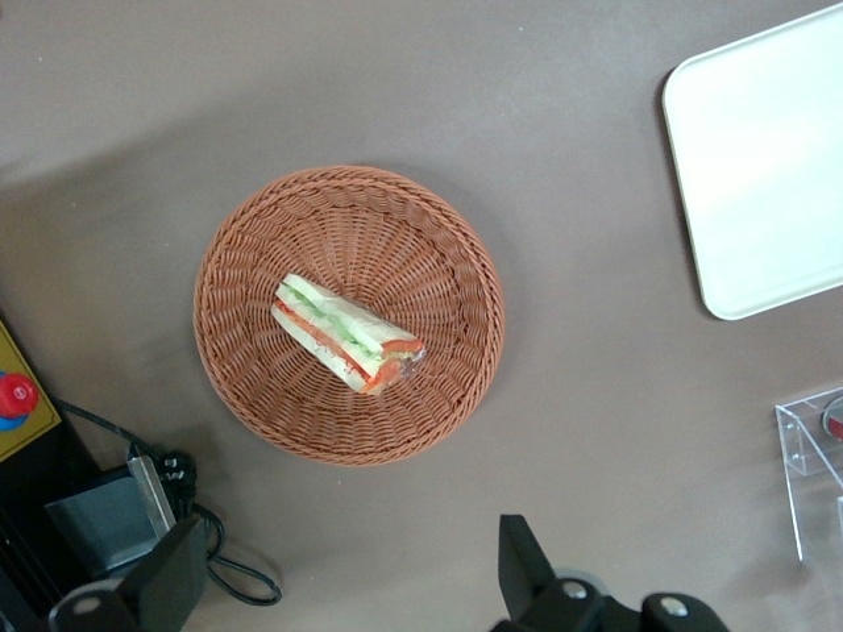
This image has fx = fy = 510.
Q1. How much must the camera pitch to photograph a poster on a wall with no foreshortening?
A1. 77 deg

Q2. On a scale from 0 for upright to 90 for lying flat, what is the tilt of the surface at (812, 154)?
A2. 90 deg

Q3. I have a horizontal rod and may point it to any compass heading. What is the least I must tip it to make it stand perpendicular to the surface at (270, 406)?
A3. 31 deg

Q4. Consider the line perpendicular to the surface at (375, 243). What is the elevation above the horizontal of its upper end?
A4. 86 deg

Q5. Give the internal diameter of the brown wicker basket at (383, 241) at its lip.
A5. 11 inches

